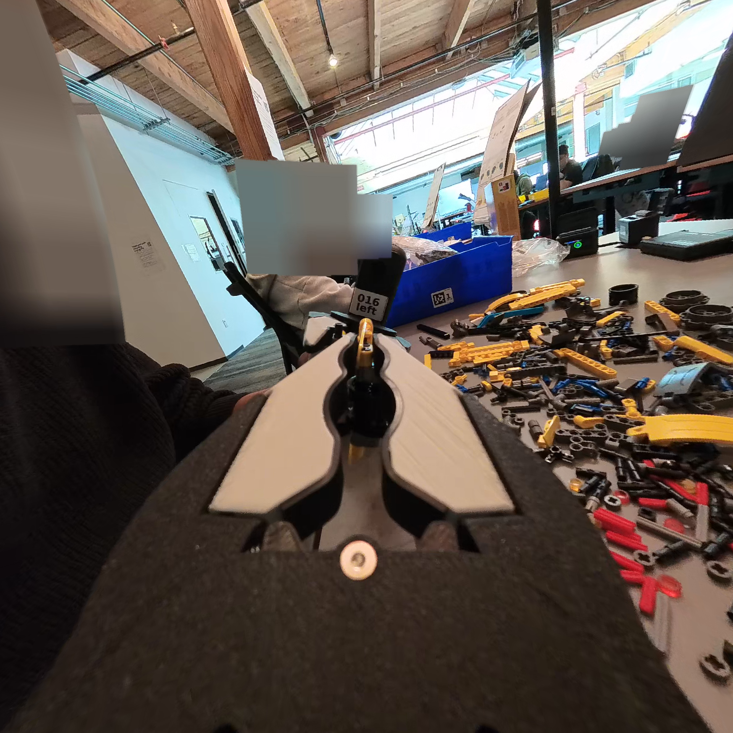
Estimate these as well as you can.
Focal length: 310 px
d(the blue bin @ x=456, y=277, the spot at x=645, y=541) = 50.4 cm
the desk @ x=587, y=270 camera depth = 58.4 cm
the blue bin @ x=456, y=277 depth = 58.6 cm
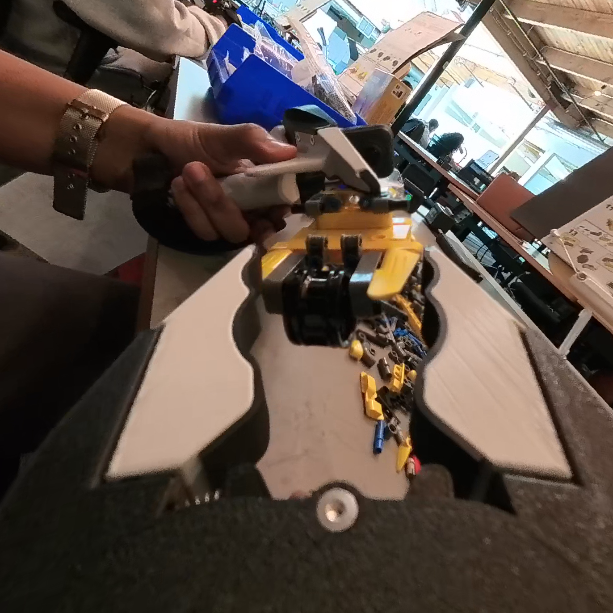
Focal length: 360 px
d(the spot at x=227, y=398, the spot at x=45, y=89) = 28.5 cm
the spot at x=45, y=89 camera depth = 25.1 cm
the spot at x=227, y=398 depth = 7.7 cm
